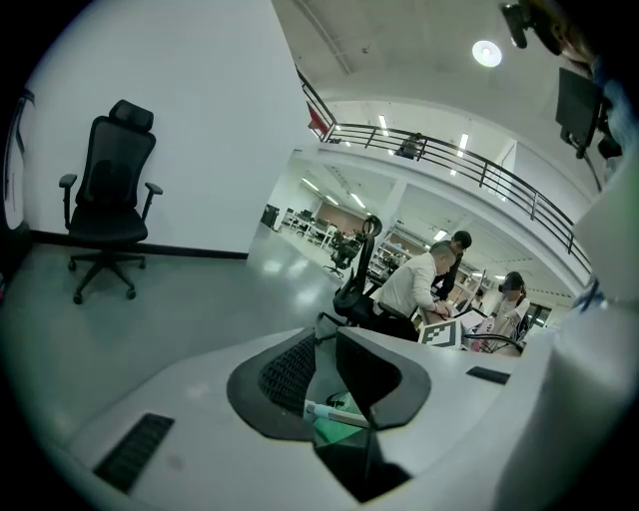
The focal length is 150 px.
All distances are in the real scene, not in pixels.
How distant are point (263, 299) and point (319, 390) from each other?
0.985 meters

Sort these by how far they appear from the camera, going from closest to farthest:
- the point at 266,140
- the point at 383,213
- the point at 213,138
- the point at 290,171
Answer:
the point at 213,138 → the point at 266,140 → the point at 383,213 → the point at 290,171

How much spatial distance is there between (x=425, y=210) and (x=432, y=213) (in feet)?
0.659

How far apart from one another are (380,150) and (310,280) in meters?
3.430

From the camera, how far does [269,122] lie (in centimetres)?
125.5

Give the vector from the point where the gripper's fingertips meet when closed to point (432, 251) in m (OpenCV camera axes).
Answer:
(0.889, -0.090, 0.964)

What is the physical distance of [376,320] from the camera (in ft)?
3.510

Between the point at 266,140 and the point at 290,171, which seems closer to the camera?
the point at 266,140

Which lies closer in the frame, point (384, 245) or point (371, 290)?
point (371, 290)

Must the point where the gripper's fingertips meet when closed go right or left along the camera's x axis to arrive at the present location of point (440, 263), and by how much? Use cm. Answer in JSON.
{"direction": "right", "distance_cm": 90.4}

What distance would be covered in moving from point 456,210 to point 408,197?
1.114m

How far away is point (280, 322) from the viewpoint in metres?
1.268

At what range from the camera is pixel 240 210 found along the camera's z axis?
1.596 meters

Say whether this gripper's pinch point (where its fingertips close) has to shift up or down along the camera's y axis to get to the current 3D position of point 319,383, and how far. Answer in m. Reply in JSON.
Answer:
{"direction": "down", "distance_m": 0.820}

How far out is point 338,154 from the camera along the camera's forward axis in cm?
344.6

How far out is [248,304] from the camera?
125.9 centimetres

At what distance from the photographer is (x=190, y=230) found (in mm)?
1243

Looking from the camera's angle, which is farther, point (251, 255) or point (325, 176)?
point (325, 176)

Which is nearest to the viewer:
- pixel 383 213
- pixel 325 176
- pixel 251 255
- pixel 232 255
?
pixel 232 255

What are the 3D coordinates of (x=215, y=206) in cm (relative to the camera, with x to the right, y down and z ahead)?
(-112.7, -51.9, 134.4)

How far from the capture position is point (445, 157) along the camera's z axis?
7.730 ft

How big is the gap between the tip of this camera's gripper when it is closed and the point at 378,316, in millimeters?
1132

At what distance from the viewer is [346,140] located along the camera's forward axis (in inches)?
136.54

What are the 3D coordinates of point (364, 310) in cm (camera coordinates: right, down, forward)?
(35.3, 46.6, 119.8)

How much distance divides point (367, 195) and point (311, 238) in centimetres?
257.0

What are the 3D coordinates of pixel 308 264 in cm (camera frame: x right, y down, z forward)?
(-33.5, 21.6, 339.0)

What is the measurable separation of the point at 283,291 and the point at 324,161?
11.783 feet
